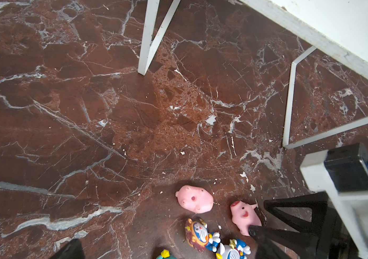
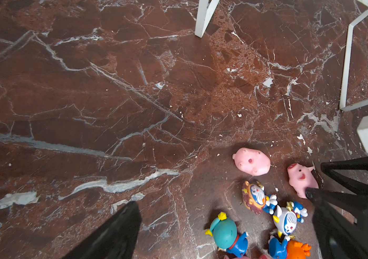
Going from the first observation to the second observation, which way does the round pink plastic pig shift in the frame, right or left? right
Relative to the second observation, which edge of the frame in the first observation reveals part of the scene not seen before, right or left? right
